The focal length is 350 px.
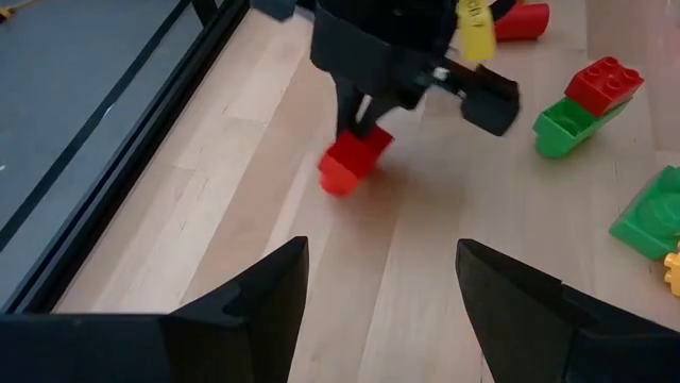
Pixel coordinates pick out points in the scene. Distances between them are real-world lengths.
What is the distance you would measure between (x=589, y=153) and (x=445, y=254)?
151mm

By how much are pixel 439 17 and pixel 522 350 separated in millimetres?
144

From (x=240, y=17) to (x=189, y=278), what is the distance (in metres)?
0.33

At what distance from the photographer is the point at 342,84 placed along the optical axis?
0.24 meters

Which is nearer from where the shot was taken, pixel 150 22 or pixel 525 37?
pixel 525 37

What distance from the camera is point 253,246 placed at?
0.897 feet

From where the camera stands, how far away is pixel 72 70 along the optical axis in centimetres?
195.3

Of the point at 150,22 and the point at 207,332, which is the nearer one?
the point at 207,332

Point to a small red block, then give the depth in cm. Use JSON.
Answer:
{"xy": [350, 167], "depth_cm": 24.3}

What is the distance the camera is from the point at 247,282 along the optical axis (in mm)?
74

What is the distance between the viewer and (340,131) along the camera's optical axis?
264 mm

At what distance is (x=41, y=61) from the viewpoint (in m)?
2.03

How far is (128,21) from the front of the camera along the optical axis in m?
2.14

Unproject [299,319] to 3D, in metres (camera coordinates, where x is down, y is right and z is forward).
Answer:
(0.034, -0.012, 0.094)

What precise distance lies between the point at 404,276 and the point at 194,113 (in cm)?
26.5

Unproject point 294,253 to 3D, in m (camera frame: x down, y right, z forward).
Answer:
(0.015, -0.013, 0.091)

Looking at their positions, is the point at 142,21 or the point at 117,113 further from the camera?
the point at 142,21

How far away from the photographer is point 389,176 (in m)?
0.29
